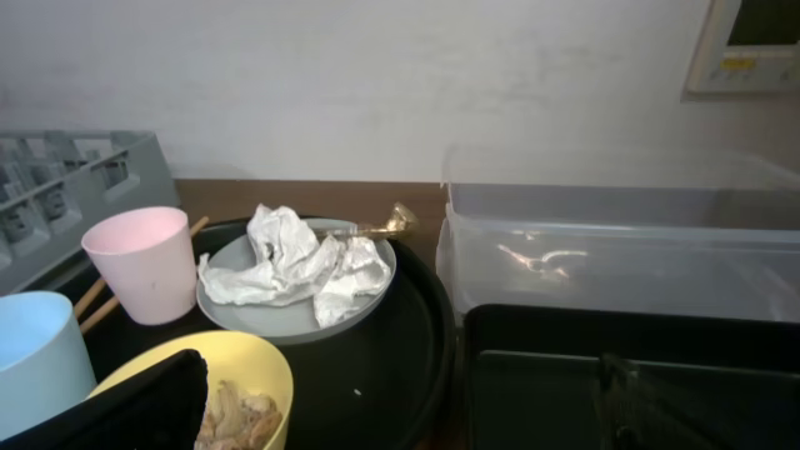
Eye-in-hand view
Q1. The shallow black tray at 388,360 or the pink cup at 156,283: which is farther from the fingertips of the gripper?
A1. The pink cup

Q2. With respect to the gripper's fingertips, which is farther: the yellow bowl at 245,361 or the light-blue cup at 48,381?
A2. The light-blue cup

